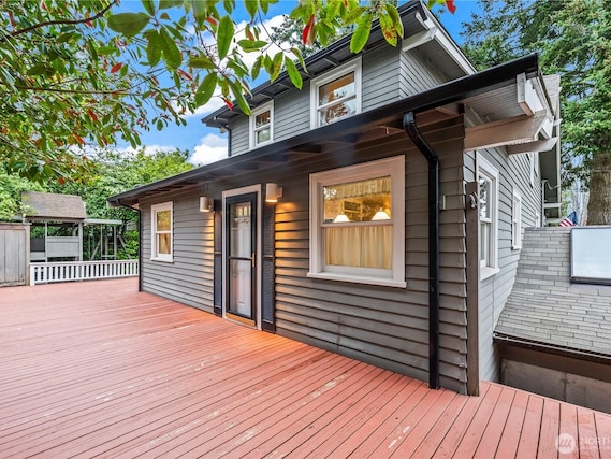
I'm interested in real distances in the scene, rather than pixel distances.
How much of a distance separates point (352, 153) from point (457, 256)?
5.03ft

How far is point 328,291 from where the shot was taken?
141 inches

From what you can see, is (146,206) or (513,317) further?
(146,206)

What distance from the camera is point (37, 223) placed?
12.2 m

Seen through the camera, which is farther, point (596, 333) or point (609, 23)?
point (609, 23)

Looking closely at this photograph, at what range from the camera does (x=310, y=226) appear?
3751mm

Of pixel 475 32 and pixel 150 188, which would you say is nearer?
pixel 150 188

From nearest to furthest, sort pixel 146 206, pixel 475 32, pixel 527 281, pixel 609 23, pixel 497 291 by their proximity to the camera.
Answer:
pixel 497 291, pixel 527 281, pixel 146 206, pixel 609 23, pixel 475 32

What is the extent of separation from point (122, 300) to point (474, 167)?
6905 millimetres

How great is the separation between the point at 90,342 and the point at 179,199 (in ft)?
10.4

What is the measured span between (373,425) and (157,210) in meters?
6.54

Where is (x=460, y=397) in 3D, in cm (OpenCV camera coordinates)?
(130, 141, 250)

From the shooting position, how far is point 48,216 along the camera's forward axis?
34.5 ft

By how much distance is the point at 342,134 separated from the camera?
109 inches

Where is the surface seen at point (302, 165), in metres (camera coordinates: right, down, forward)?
(-0.04, -0.83, 3.84)

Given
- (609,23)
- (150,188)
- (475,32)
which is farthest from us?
(475,32)

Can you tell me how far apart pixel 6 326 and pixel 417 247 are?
232 inches

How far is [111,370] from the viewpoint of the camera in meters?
3.05

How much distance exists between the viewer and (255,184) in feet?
14.7

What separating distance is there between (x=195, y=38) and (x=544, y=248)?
654 centimetres

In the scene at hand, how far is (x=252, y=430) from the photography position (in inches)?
82.4

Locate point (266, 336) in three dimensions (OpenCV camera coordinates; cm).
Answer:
(-52, 145, 406)

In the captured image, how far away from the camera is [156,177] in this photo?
15335 millimetres
